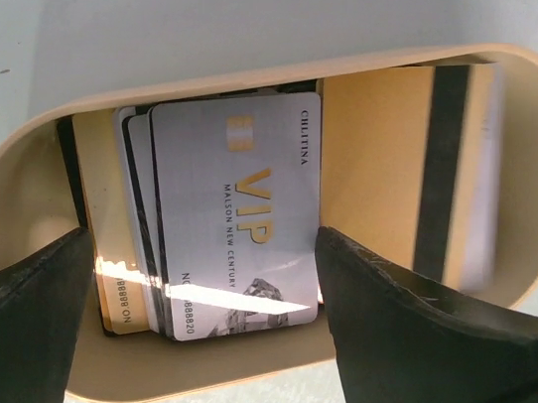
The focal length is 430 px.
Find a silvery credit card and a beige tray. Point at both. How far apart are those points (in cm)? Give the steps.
Silvery credit card: pixel (235, 145), depth ~ 13.8 cm
Beige tray: pixel (136, 368), depth ~ 15.3 cm
Offset in the image plane ~ 8.6 cm
Depth offset = 15.3 - 13.8 = 1.5 cm
Distance = sqrt(offset in the image plane**2 + depth offset**2) = sqrt(8.6**2 + 1.5**2) = 8.7 cm
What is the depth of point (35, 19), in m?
0.145
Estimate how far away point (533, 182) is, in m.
0.153
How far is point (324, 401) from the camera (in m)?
0.212
